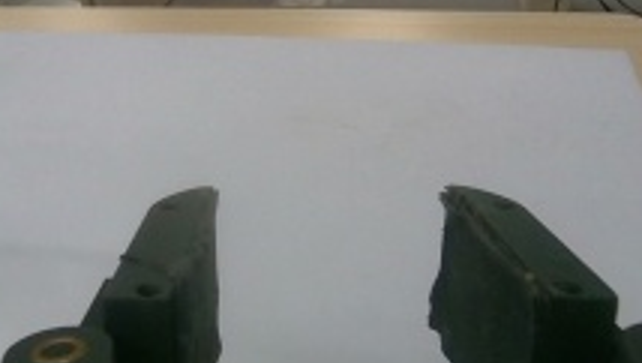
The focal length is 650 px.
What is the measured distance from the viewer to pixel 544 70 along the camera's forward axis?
0.349 m

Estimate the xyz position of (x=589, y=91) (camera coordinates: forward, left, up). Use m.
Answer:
(0.331, -0.131, 0.044)

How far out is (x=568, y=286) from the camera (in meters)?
0.073

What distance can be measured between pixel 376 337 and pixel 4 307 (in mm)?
132

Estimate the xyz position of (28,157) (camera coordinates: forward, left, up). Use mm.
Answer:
(302, 140, 11)

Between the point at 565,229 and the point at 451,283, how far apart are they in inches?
6.82

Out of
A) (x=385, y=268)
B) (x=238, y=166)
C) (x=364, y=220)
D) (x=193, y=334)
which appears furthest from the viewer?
(x=238, y=166)

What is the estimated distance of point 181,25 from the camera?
0.462 meters

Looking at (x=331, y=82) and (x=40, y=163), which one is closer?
(x=40, y=163)

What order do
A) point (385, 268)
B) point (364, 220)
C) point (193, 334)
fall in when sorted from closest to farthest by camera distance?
point (193, 334) < point (385, 268) < point (364, 220)

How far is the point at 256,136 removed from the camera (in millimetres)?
309

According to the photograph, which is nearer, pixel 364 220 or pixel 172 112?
pixel 364 220

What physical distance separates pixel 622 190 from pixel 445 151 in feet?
0.236

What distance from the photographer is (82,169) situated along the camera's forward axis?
0.291 m

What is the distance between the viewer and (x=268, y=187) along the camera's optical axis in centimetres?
27.6

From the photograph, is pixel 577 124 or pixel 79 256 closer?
pixel 79 256

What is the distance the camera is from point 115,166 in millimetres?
293

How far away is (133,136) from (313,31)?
0.177 meters

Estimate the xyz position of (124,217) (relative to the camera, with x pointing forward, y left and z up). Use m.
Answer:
(0.263, 0.081, -0.015)

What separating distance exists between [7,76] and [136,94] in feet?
0.288

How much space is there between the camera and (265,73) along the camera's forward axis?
0.356 m

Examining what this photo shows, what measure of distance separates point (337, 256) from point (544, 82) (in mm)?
164

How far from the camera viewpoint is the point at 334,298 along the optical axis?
0.742 ft
